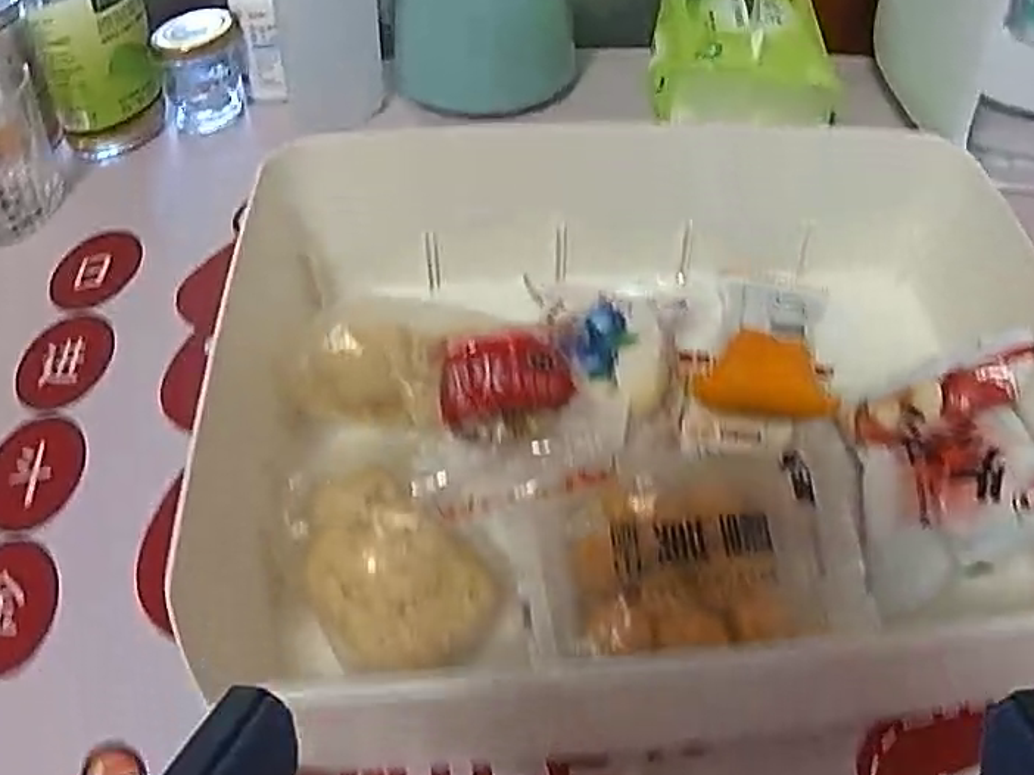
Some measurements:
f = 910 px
To tow the red snack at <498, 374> over to the green tissue pack, which way should the robot drag it, right or left? Answer: right
Say the white tray at <924, 261> is blown leftward. Does it drift toward the edge or the middle of the image? Answer: the middle
Suppose this photo were printed on window glass so it reads correctly from indoors. Seen from outdoors, is the green tissue pack to the left or right of the red snack? Answer: left
Scanning this photo from bottom to top, which do you reach first, the red snack or the green tissue pack? Answer: the red snack
Treating the image as a 2D array with row 0 at the bottom, is the red snack in a lower-numbered row than the green tissue pack? Answer: yes
